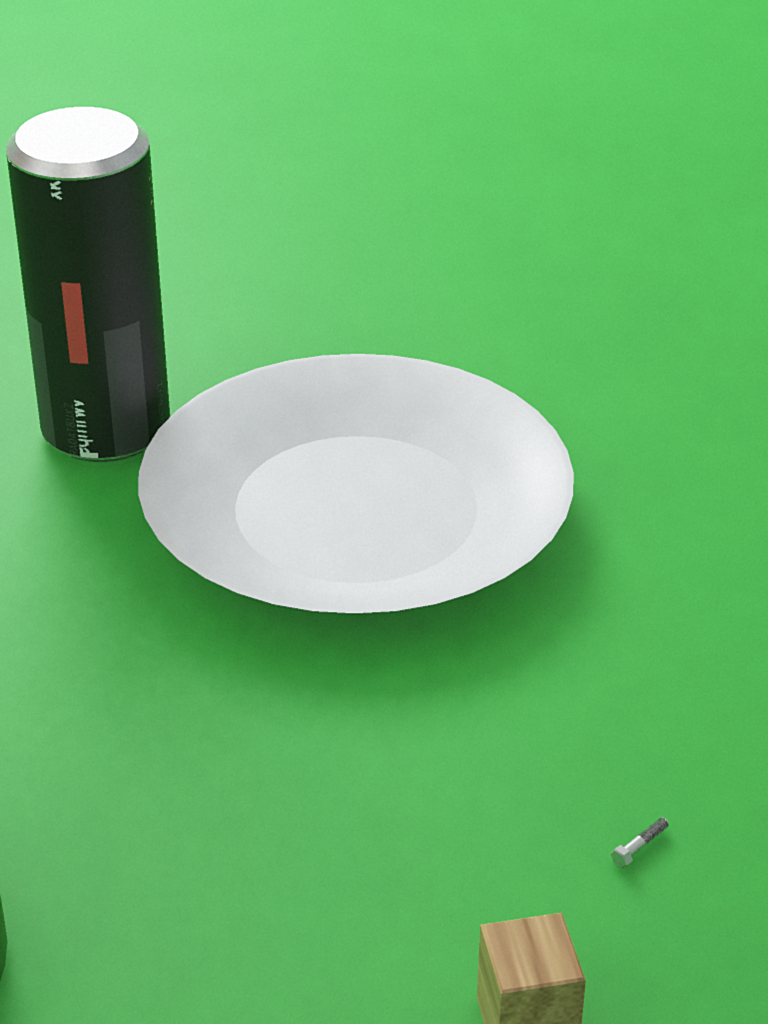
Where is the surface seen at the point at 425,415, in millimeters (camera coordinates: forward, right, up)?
(817, 17, 39)

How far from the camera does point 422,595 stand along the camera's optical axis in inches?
28.17

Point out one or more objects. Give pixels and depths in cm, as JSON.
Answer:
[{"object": "bolt", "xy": [638, 843], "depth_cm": 63.8}, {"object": "block", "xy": [529, 972], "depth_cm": 55.9}]

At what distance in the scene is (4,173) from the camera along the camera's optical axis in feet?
3.29

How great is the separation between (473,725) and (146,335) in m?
0.21

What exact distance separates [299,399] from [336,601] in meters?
0.14

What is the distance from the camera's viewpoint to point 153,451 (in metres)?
0.78

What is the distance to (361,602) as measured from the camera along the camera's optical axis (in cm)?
71.2

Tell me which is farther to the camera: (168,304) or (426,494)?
(168,304)

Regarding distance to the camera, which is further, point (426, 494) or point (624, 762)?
point (426, 494)

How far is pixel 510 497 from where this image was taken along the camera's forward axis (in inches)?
30.45

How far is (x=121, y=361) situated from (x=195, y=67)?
372 millimetres

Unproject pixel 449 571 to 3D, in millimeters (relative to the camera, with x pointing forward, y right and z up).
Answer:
(738, 24, -22)

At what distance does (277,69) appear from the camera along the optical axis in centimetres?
109.9

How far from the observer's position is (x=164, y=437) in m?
0.79

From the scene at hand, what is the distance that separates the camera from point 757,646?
720 mm

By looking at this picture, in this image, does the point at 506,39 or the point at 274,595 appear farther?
the point at 506,39

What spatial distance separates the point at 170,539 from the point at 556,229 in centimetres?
31.1
